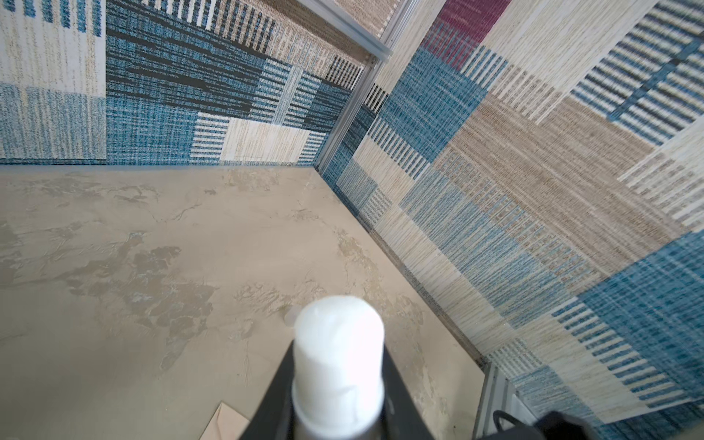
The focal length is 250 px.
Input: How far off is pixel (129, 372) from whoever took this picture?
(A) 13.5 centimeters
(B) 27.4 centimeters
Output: (B)
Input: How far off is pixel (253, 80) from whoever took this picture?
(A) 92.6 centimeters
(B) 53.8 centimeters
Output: (B)
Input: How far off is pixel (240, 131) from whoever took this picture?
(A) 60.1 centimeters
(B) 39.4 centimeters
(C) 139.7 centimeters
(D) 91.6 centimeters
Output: (A)
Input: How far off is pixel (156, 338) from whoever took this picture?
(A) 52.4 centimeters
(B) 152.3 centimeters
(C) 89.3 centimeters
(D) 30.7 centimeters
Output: (D)
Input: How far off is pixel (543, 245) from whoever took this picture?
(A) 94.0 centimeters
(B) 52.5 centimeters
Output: (B)
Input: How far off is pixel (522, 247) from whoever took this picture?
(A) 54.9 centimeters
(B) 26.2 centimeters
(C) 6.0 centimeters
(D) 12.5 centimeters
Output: (A)
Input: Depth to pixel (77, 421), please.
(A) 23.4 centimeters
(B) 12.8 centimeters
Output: (A)
